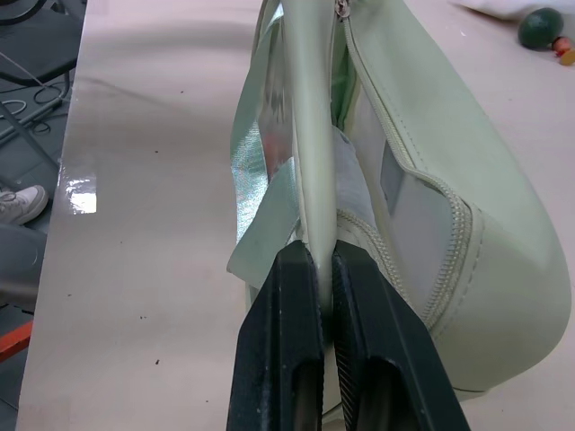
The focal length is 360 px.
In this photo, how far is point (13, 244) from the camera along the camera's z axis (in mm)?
378

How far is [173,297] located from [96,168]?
0.451 ft

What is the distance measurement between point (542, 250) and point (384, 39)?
0.344 feet

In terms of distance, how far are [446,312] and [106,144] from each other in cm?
30.5

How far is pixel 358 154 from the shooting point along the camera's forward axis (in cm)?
16.7

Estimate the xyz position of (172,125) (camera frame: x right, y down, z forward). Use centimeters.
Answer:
(-10.4, -8.5, 33.1)

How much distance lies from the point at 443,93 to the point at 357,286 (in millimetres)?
99

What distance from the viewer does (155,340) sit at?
0.208 m

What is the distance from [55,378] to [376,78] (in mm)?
222

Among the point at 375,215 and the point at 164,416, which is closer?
the point at 375,215

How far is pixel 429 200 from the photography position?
0.333 feet

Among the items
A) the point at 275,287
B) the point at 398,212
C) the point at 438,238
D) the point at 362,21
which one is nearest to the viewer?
the point at 275,287

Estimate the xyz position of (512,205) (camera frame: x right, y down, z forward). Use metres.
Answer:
(0.067, -0.003, 0.102)

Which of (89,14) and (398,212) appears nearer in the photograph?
(398,212)

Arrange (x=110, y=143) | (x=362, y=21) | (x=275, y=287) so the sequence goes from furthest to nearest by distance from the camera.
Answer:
(x=110, y=143), (x=362, y=21), (x=275, y=287)

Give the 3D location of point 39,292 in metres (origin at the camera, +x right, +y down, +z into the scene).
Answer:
(-0.152, 0.048, 0.218)

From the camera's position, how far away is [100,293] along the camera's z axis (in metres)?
0.223

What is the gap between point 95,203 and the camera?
265 mm

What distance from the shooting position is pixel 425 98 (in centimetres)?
13.3

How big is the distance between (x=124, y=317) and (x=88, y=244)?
0.208 feet

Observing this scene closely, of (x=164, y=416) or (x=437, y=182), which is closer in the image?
(x=437, y=182)

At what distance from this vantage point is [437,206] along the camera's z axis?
0.320 ft

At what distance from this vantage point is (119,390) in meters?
0.190
